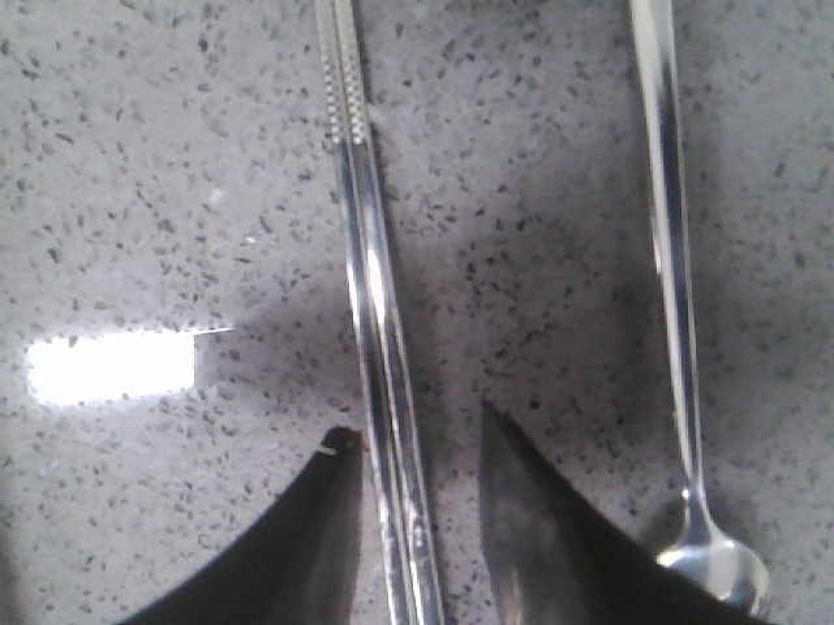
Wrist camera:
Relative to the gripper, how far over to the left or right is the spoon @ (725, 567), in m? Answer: right: 0.07
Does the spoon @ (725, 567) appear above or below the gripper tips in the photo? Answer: below
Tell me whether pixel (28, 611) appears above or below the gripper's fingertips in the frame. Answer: below
